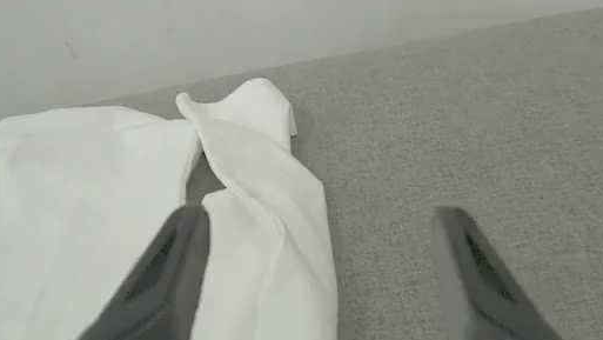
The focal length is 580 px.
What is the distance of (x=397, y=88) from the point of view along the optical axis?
388 mm

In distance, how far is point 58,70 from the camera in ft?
2.035

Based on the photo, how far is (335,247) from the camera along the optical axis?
0.279 meters

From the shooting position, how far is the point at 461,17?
586 mm

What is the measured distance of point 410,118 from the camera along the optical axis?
1.164 ft

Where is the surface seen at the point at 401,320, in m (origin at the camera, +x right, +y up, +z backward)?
(0.041, -0.063, -0.242)

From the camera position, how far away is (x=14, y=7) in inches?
22.61

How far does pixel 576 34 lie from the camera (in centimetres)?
42.0

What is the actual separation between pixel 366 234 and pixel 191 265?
0.633ft

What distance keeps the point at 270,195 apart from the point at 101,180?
119 mm

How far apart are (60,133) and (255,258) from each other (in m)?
0.184

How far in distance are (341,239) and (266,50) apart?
0.368 meters

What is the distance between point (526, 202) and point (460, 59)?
161 mm

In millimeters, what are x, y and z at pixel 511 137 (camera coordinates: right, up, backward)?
(119, 18, -324)

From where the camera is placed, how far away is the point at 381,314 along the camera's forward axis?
0.807 ft

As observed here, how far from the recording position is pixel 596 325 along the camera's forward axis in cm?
22.5

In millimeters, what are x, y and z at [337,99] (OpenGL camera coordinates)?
(24, 47, -390)
